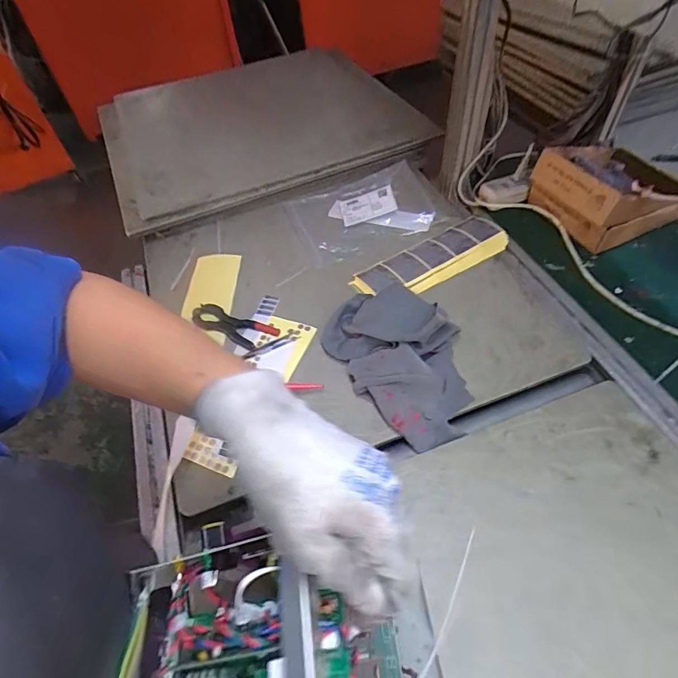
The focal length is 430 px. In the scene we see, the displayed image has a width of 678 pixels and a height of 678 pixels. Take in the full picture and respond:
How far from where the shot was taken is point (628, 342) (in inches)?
25.35

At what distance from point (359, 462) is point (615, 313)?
0.625m

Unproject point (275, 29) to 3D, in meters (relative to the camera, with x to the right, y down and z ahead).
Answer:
(-0.299, -1.462, 2.007)

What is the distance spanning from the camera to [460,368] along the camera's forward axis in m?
0.614

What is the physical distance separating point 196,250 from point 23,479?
644 mm

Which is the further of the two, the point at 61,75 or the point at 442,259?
the point at 61,75

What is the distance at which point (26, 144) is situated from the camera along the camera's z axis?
199.5cm

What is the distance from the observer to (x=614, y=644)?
1.350ft

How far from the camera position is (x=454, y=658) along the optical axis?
40.9 cm

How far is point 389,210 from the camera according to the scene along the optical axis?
0.815m

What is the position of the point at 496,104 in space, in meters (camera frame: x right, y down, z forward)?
(0.332, -0.494, 0.894)

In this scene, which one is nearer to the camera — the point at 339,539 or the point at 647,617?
the point at 339,539

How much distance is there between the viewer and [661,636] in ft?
1.354

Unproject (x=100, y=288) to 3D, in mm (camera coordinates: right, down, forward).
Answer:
(-171, -36, 306)

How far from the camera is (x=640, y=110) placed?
1.150 metres

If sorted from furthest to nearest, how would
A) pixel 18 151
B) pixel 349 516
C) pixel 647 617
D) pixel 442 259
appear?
pixel 18 151
pixel 442 259
pixel 647 617
pixel 349 516

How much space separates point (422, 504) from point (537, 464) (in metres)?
0.154

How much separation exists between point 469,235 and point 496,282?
103 mm

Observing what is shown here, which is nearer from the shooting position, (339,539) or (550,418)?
(339,539)

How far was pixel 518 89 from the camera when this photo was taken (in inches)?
47.92

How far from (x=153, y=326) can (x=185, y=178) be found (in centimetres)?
68.6

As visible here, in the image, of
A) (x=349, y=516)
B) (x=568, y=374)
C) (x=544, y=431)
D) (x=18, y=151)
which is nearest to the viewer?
(x=349, y=516)

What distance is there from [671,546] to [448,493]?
0.785 feet
